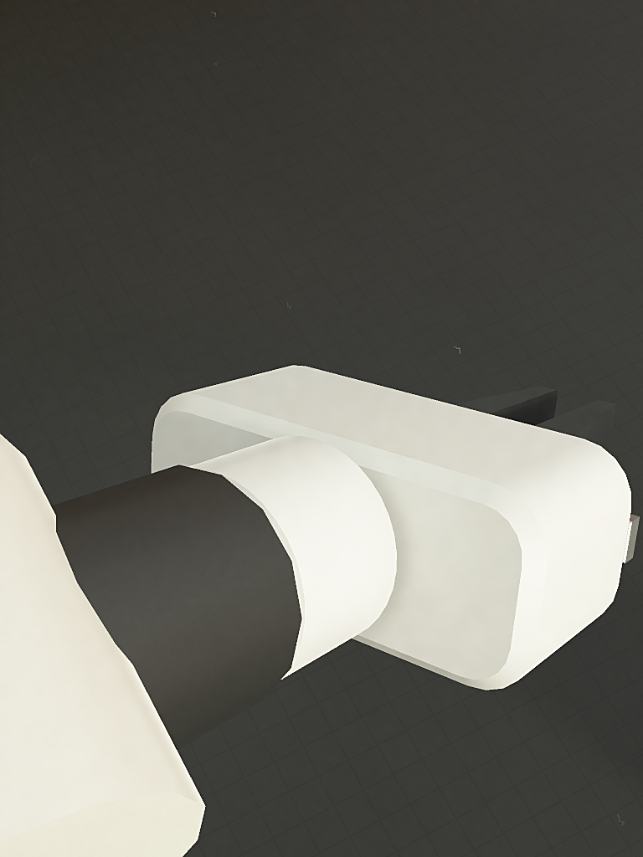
[request] what is distance of the spot at x=558, y=799 to the camera
(Unit: cm) Roughly is fine. Number only.
[reply] 44
[request] Give me the direct distance from the spot at x=420, y=539 to the spot at x=569, y=400. (Unit: cm) Roughly is fine. Number only.
[reply] 29
[request] Find the depth of the spot at x=541, y=406. (Unit: cm) Roughly is fine. Number only.
[reply] 39
